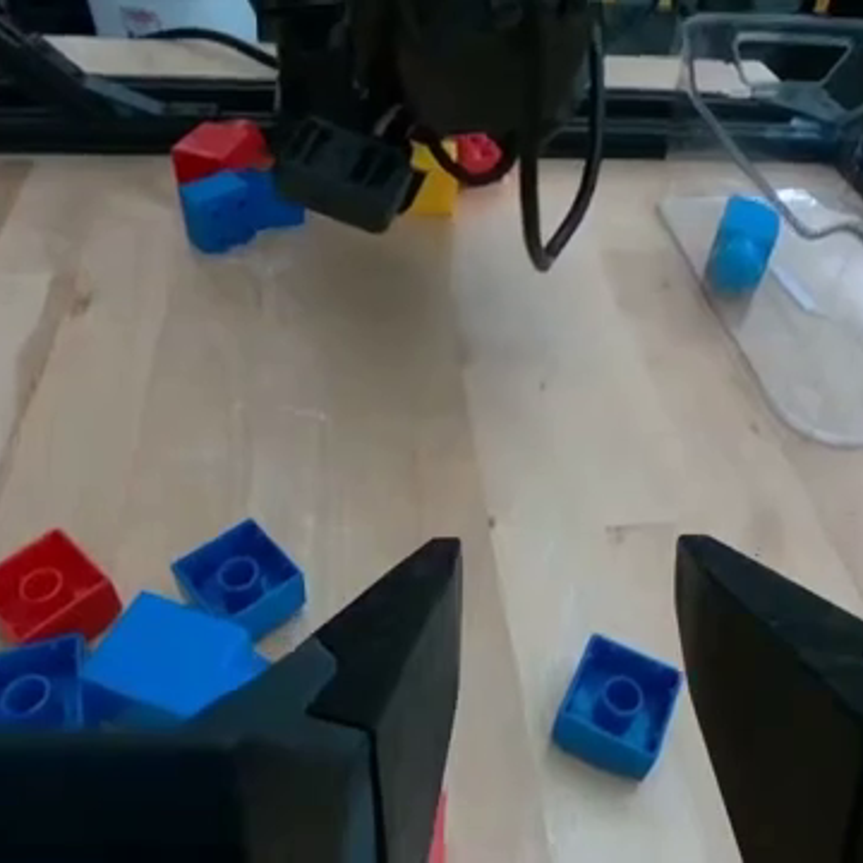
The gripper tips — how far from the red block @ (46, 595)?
8.6 inches

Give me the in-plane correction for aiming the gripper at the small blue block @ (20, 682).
5.9 inches to the left; 3.6 inches down

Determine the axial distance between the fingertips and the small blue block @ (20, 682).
3.6 inches

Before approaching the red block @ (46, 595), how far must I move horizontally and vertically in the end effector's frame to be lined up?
6.2 inches to the left; 3.3 inches down

